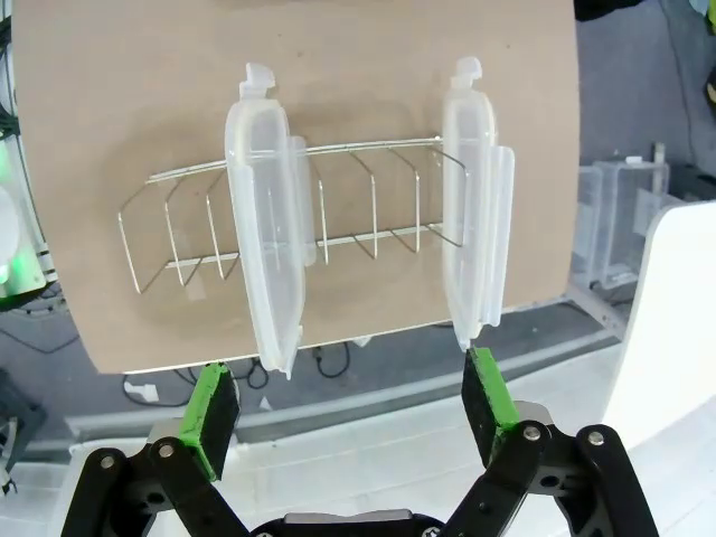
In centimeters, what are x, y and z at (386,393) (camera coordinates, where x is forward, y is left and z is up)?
(167.8, -12.0, -50.5)

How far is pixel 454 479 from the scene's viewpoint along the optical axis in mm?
1291

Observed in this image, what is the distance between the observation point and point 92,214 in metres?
0.337

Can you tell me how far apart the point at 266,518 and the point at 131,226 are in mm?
1226

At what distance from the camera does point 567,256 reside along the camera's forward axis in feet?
1.534

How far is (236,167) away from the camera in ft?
0.673

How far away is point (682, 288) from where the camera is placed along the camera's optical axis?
22.08 inches

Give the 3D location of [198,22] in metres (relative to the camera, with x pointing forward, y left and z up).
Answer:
(0.292, 0.141, 0.223)

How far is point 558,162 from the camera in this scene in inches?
16.27

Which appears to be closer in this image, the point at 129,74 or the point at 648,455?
the point at 129,74

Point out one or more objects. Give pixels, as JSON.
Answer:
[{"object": "wire rack", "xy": [375, 212]}]

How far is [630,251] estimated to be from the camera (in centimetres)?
162.0

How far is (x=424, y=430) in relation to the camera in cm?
153.1

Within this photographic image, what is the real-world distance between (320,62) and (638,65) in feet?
5.629

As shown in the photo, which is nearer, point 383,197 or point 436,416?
point 383,197

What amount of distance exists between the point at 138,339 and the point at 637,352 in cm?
77.1

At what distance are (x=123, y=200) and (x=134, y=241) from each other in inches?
1.65

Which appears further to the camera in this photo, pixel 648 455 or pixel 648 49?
pixel 648 49
